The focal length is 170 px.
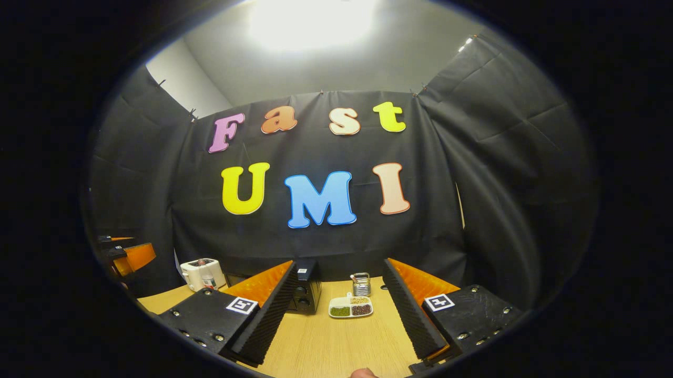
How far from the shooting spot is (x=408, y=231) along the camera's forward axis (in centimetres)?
74.8

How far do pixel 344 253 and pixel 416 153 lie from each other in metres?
0.68

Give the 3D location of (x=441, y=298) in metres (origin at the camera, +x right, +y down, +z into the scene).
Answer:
(0.057, 0.066, 0.061)

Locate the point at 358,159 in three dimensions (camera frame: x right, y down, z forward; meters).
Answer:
(0.100, -0.181, 0.792)

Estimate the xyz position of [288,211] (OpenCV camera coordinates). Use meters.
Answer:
(-0.233, 0.099, 0.758)

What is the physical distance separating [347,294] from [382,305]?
0.16 meters

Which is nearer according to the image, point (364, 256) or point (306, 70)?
point (364, 256)

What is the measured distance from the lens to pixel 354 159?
79.2 centimetres

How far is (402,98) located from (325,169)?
0.74m

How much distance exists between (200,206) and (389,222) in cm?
107.1

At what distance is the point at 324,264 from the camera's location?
0.72m

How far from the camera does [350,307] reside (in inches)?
18.15

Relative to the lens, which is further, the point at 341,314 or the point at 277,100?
the point at 277,100

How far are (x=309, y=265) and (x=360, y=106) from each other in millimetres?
948

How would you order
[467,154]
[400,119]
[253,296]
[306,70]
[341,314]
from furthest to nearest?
[306,70]
[400,119]
[467,154]
[341,314]
[253,296]

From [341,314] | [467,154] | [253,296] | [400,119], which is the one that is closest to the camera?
[253,296]

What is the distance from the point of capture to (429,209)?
29.50 inches

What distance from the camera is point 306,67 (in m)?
1.33

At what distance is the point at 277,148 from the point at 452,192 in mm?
953

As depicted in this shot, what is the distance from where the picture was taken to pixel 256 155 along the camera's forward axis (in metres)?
0.79

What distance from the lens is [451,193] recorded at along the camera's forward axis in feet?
2.41

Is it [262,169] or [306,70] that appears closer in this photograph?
[262,169]

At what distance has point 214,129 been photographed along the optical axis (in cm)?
82.5
